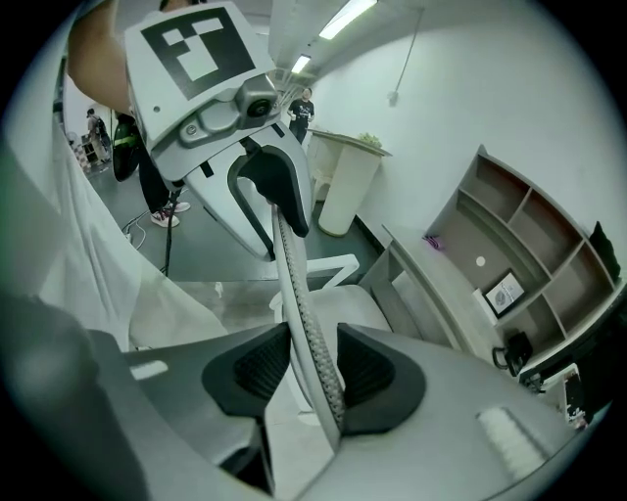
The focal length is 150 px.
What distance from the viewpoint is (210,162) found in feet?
0.27

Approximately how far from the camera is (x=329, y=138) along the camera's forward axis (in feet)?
3.98

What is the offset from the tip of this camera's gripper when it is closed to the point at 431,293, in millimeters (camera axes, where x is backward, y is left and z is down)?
(-361, -456, 107)

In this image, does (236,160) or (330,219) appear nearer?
(236,160)

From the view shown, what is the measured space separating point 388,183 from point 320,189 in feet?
2.33

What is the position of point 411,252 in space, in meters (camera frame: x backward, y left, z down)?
(-0.569, -0.422, 0.008)

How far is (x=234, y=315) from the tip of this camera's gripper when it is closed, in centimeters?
98.6

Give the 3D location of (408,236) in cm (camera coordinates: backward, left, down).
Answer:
(-68.7, -48.6, -7.6)

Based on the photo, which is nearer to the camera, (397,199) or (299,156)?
(299,156)

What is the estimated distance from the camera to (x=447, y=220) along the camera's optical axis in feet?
2.25

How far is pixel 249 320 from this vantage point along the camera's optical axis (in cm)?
87.0

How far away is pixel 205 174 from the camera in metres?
0.08

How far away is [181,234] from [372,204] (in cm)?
162.0

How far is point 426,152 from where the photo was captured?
0.76m

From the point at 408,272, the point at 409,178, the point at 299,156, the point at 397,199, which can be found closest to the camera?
the point at 299,156

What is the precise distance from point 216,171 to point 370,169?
1101mm

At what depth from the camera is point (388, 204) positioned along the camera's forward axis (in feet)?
3.75

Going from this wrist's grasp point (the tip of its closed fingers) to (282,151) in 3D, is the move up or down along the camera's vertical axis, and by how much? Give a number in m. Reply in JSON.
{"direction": "up", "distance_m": 0.140}

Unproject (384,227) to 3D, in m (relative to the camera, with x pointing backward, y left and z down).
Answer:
(-0.665, -0.339, -0.113)

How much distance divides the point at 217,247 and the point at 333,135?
1.13 meters

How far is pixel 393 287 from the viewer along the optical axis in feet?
3.29

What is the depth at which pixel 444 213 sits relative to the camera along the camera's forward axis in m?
0.65

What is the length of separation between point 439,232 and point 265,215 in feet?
4.32

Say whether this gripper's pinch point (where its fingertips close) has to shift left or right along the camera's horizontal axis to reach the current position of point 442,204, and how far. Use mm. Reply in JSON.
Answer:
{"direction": "right", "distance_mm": 808}

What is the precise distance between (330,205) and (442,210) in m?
0.79

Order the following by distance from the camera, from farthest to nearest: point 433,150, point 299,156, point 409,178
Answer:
point 409,178 > point 433,150 > point 299,156

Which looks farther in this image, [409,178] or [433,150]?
[409,178]
